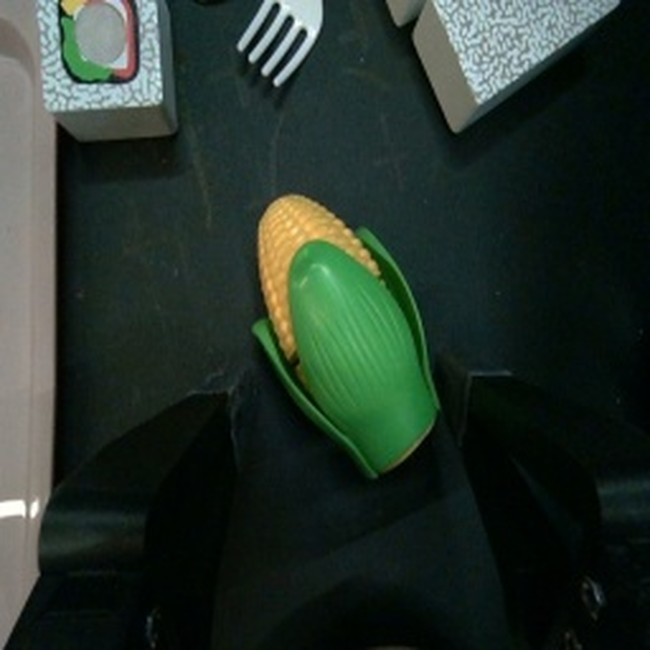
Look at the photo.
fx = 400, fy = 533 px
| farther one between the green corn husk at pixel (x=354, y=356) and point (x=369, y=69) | point (x=369, y=69) |
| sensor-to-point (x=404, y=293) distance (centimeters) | 13.5 |
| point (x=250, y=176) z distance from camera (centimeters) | 15.4 |
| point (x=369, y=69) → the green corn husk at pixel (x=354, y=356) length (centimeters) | 9.7 |
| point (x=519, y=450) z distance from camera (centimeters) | 9.5 |
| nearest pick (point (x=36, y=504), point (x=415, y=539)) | point (x=36, y=504) |
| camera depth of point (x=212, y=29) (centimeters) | 15.5 |
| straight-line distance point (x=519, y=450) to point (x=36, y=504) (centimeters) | 15.0 |
